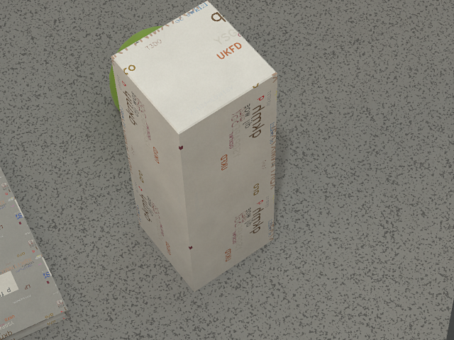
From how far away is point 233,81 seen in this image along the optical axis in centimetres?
67.5

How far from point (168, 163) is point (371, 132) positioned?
23.2 centimetres

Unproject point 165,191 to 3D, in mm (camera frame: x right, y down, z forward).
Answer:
(-38, 13, 745)

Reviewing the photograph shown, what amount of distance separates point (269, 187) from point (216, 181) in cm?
6.2

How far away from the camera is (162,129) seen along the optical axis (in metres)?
0.68

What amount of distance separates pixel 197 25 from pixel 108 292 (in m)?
0.22

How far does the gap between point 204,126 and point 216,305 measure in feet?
0.62

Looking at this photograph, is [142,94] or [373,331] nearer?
[142,94]

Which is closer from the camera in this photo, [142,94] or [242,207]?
[142,94]

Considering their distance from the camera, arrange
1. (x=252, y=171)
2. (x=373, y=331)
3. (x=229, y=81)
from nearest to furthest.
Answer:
(x=229, y=81)
(x=252, y=171)
(x=373, y=331)

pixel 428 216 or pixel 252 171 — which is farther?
pixel 428 216

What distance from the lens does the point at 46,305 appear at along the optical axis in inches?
31.84

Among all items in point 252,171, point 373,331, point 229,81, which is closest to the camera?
point 229,81

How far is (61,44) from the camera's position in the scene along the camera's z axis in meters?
0.94

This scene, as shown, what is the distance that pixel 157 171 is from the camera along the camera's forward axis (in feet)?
2.42

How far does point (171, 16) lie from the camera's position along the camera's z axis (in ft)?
3.12

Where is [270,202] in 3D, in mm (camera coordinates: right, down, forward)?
(29, 21, 796)

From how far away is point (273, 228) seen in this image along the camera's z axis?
83.0cm

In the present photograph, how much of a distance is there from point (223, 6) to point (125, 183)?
17.6 centimetres

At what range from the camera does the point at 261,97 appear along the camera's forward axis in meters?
0.69

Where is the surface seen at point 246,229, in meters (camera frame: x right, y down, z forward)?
(0.013, 0.039, 0.803)

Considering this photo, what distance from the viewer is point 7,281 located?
2.686 feet

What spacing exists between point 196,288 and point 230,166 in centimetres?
12.9
